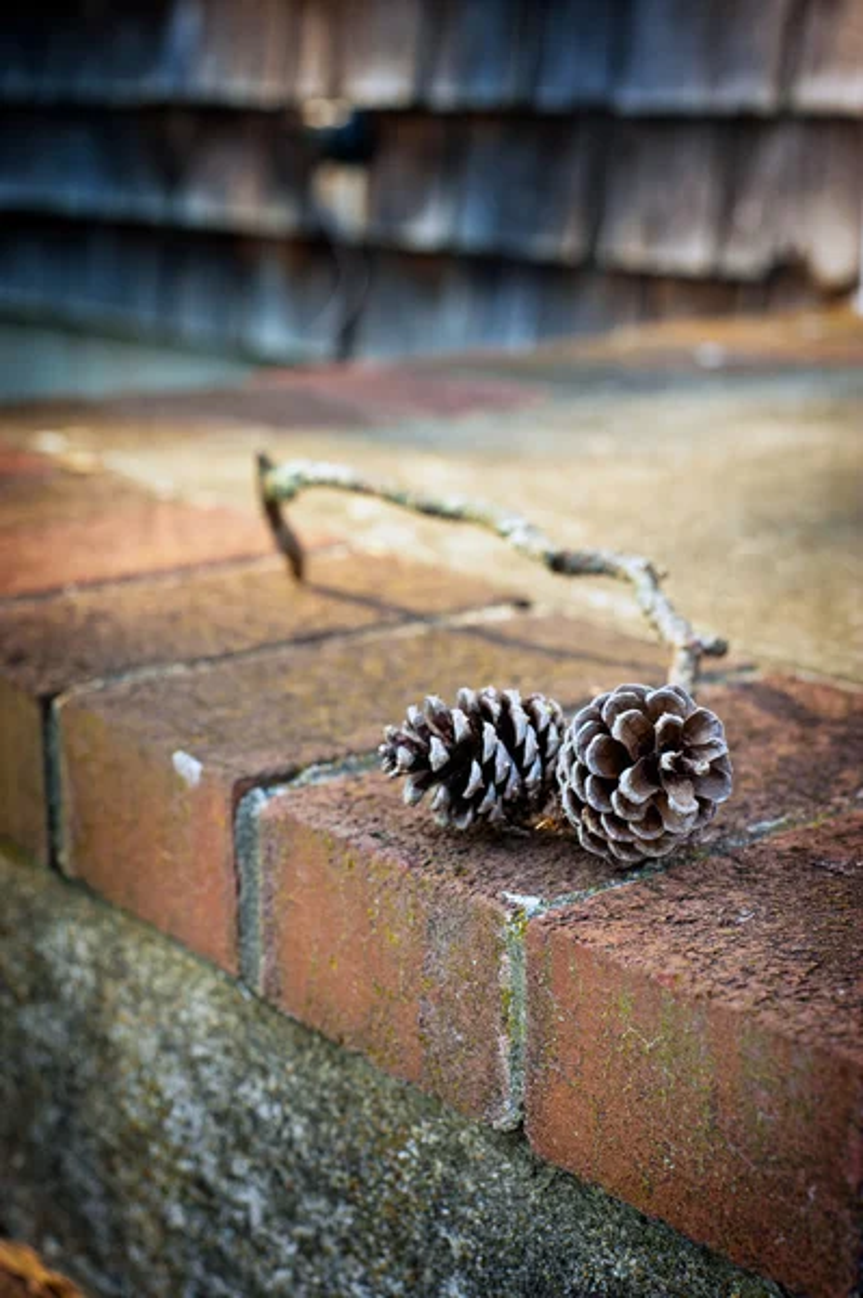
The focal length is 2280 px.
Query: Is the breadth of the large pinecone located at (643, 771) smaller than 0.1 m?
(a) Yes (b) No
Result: a
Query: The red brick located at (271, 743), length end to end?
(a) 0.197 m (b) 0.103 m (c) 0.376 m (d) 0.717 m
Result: a
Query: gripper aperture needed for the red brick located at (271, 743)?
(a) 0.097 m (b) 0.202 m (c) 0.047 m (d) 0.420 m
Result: a
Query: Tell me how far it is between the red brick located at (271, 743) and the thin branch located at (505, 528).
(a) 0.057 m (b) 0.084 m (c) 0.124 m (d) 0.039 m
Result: c
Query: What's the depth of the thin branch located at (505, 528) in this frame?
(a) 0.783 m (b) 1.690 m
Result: a
